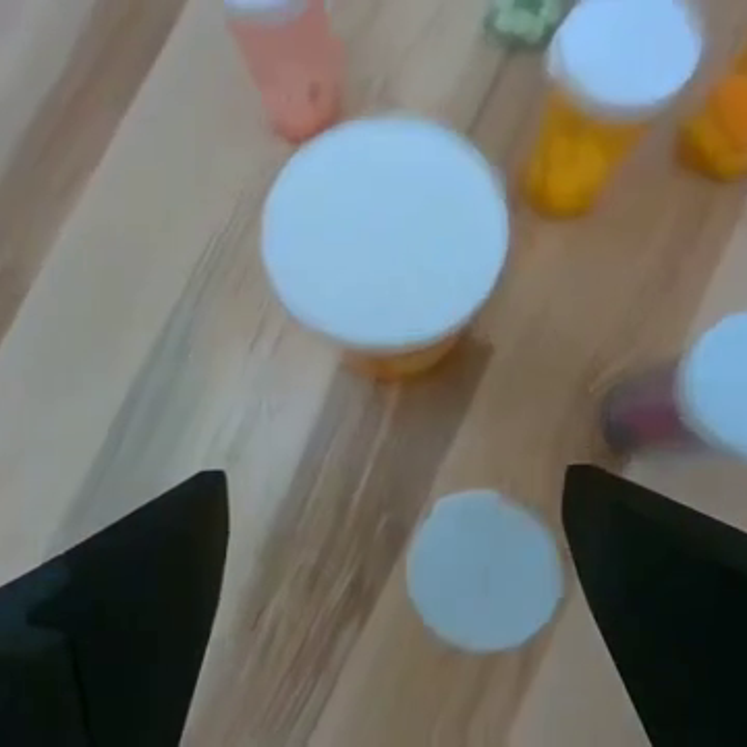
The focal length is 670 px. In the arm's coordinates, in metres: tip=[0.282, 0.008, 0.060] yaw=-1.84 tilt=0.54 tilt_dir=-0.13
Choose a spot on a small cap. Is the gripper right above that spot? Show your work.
Small cap: at (486, 571)
Where the gripper would land: (392, 502)
Offset right in the picture ~ 0.016 m
Offset up in the picture ~ -0.012 m
Picture right, in the arm's axes = (cos(yaw), sin(yaw)) = (cos(-1.84), sin(-1.84)) = (-0.266, -0.964)
Picture up, in the arm's axes = (-sin(yaw), cos(yaw)) = (0.964, -0.266)
Move = offset right * picture right + offset up * picture up = 0.016 * (-0.266, -0.964) + (-0.012) * (0.964, -0.266) = (-0.016, -0.012) m
Target = tip + move = (0.282, 0.008) + (-0.016, -0.012) = (0.266, -0.004) m
Distance to move = sqrt((-0.016)**2 + (-0.012)**2) = 0.02000 m
Lined up (within 0.02 m)? 0.02000 >= 0.02, so no
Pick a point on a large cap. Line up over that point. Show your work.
Large cap: at (384, 229)
Where the gripper would land: (392, 502)
Offset right in the picture ~ 0.000 m
Offset up in the picture ~ 0.049 m
Picture right, in the arm's axes = (cos(yaw), sin(yaw)) = (cos(-1.84), sin(-1.84)) = (-0.266, -0.964)
Picture up, in the arm's axes = (-sin(yaw), cos(yaw)) = (0.964, -0.266)
Move = offset right * picture right + offset up * picture up = 0.000 * (-0.266, -0.964) + 0.049 * (0.964, -0.266) = (0.047, -0.013) m
Target = tip + move = (0.282, 0.008) + (0.047, -0.013) = (0.329, -0.005) m
Distance to move = sqrt(0.047**2 + (-0.013)**2) = 0.049 m
Lined up before the move (within 0.02 m)? 0.049 >= 0.02, so no
